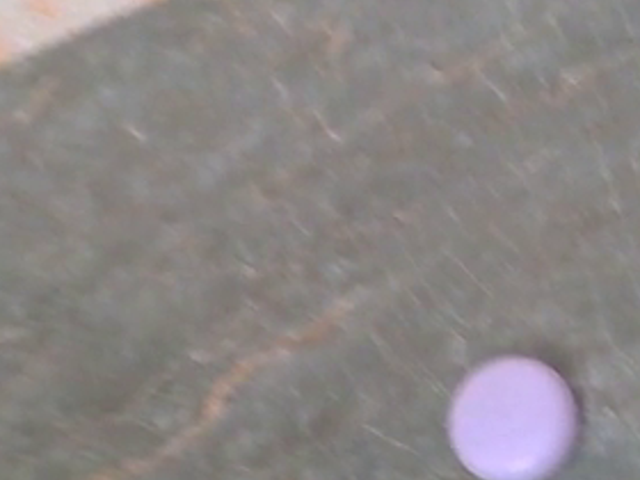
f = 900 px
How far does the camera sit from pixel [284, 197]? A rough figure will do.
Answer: Approx. 46 cm
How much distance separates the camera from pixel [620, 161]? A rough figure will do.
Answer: Approx. 37 cm
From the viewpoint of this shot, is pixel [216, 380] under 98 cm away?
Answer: Yes
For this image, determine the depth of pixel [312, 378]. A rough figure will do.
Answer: Approx. 40 cm
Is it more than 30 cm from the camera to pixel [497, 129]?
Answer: Yes
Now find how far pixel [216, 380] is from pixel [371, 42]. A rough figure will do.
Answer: Approx. 19 cm
